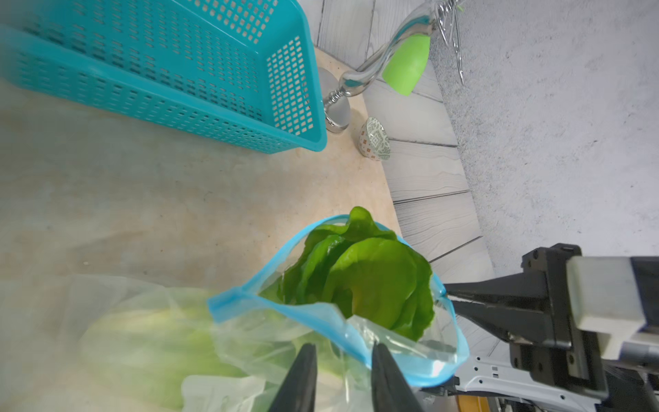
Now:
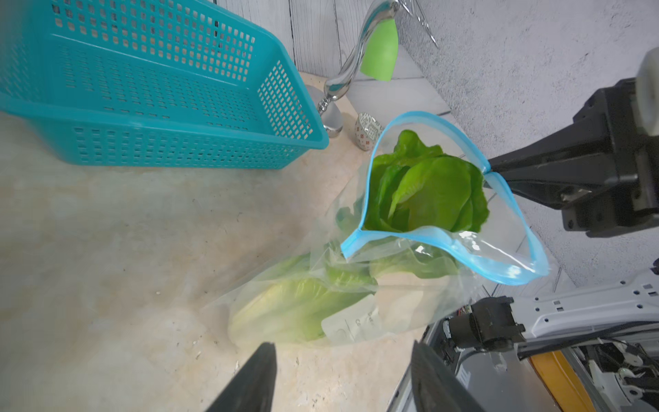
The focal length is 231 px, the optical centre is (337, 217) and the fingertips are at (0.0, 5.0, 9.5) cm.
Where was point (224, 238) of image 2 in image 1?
[183, 217]
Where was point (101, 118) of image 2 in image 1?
[51, 51]
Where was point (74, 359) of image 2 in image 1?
out of view
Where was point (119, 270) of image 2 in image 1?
[42, 226]
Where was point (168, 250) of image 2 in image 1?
[111, 216]
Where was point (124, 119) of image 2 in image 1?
[81, 61]
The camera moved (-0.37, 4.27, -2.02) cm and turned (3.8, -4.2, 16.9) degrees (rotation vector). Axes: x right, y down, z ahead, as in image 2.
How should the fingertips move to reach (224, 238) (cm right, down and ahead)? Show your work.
In image 1: (183, 217)
Lens distortion: small
With the camera's turn undone = (183, 217) rotated by (-3.8, 4.2, -16.9) degrees = (213, 273)
Disparity in y = 273 - 238 = 35 px
Pixels from centre = 273 - 217 = 56 px
Depth = (focal length * move down - pixels from centre * move ahead) / disparity = (231 * 4.27 - 56 * (-2.02)) / 35 = (986.37 - (-113.12)) / 35 = 1099.49 / 35 = 31.4 cm
Right of the camera ≈ -15.4 cm
Down from the camera ≈ 2.7 cm
From the fingertips = (right, down, depth) - fingertips = (-15.4, 2.7, 31.4) - (0.0, 5.0, 9.5) = (-15.4, -2.3, 21.9) cm
Between the fingers? no
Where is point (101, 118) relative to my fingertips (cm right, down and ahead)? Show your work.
In image 1: (51, 51)
Lens distortion: small
With the camera's turn undone = (51, 51) rotated by (-3.8, 4.2, -16.9) degrees = (69, 162)
Disparity in y = 162 - 118 = 44 px
Pixels from centre = 162 - 217 = -55 px
Depth = (focal length * move down - pixels from centre * move ahead) / disparity = (231 * 4.27 - (-55) * (-2.02)) / 44 = (986.37 - 111.1) / 44 = 875.27 / 44 = 19.9 cm
Right of the camera ≈ -20.3 cm
Down from the camera ≈ -8.0 cm
From the fingertips = (right, down, depth) - fingertips = (-20.3, -8.0, 19.9) - (0.0, 5.0, 9.5) = (-20.3, -13.0, 10.4) cm
Between the fingers? no
